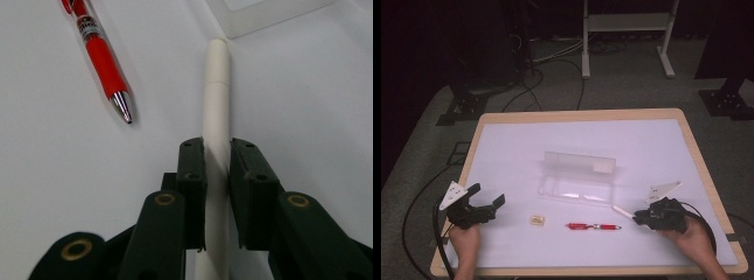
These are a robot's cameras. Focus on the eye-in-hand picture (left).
camera to the red pen located at (97, 55) distance pls
Use centimetres. Round it. Reply in plain English.
Around 14 centimetres.
Verify: the point at (83, 202) has smaller depth from the camera than the point at (283, 248).
No.
Of the point at (207, 45) and the white pen located at (216, 92), which sits deeper in the scene? Reply in plain English.
Looks like the point at (207, 45).
the point at (134, 203) further than 5 centimetres from cam
Yes.
